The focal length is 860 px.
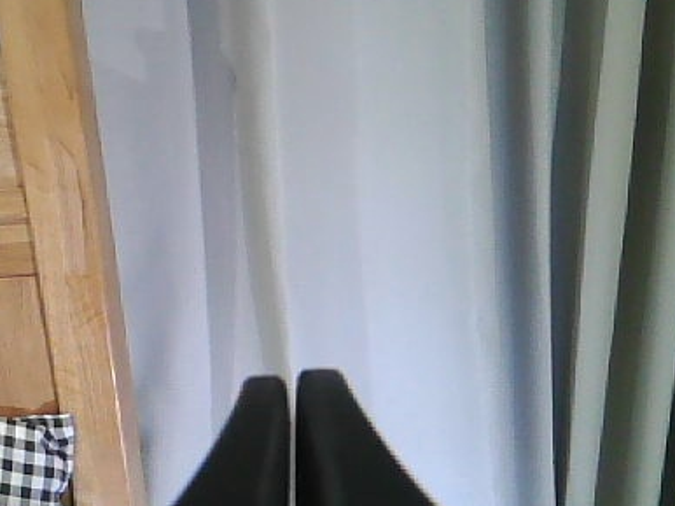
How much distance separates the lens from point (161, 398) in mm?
964

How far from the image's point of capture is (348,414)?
0.338 ft

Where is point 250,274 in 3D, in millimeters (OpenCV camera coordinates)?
(-92, 22, 922)

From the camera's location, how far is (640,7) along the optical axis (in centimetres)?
94.2

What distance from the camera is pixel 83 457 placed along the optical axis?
2.824ft

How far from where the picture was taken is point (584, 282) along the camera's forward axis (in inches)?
41.15

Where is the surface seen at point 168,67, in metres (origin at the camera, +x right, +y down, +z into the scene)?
(-0.175, -0.193, 0.890)

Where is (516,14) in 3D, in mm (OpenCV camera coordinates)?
(192, -256, 940)

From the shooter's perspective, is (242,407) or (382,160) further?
(382,160)

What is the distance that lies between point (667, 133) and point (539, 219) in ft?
0.571

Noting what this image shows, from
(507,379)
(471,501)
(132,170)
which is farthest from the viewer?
(507,379)

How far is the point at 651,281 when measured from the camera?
1073 mm

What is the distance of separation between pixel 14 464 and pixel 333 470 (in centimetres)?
81.6

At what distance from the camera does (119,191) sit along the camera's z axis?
917mm

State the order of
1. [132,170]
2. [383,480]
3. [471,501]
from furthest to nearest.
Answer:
[471,501] → [132,170] → [383,480]

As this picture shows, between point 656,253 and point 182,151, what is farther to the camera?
point 656,253

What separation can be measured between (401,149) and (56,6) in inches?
14.51

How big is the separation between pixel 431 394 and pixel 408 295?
0.116 metres

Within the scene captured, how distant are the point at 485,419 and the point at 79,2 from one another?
603 mm

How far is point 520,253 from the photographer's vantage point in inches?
40.65

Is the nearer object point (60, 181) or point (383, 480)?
point (383, 480)

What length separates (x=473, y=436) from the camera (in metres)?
0.978

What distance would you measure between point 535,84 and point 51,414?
2.006 ft
